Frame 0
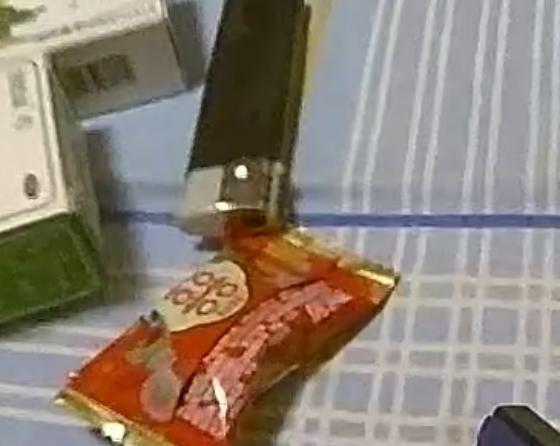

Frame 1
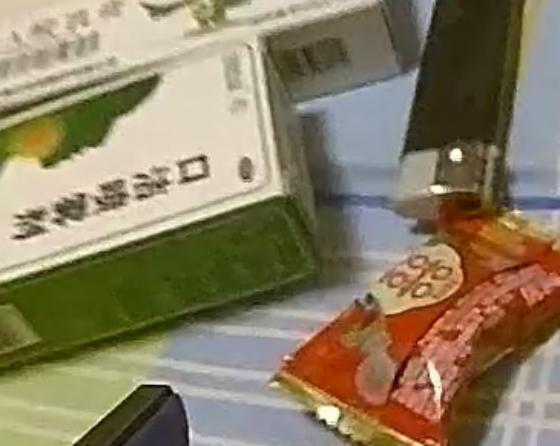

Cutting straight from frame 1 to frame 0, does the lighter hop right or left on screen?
Left
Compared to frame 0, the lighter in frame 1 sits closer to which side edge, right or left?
Right
